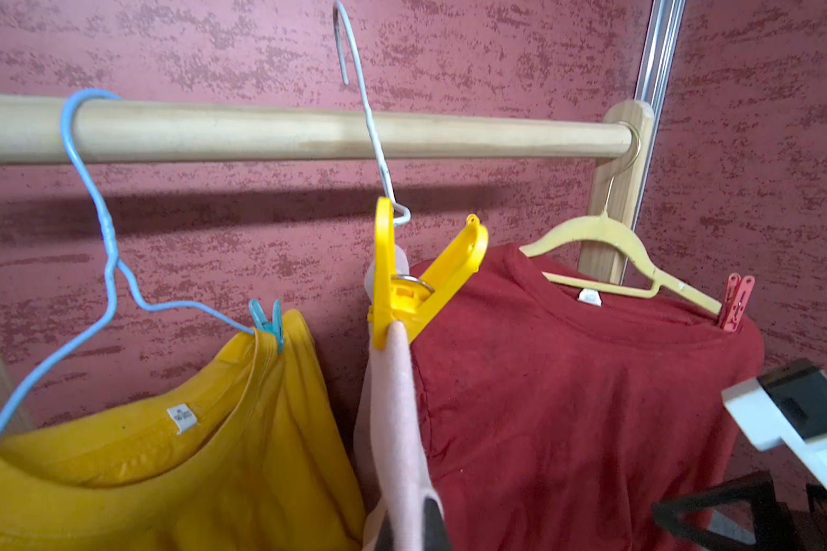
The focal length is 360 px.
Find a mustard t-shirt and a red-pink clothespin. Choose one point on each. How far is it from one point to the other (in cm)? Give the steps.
Mustard t-shirt: at (115, 525), depth ≈ 18.4 cm
Red-pink clothespin: at (739, 286), depth ≈ 36.1 cm
Gap across the image ≈ 50.0 cm
Depth gap = 36.1 - 18.4 = 17.7 cm
Distance = √(gap across the image² + depth gap²) = √(50.0² + 17.7²) = 53.0 cm
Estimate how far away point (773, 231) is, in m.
0.534
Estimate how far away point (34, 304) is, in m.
0.312
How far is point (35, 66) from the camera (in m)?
0.266
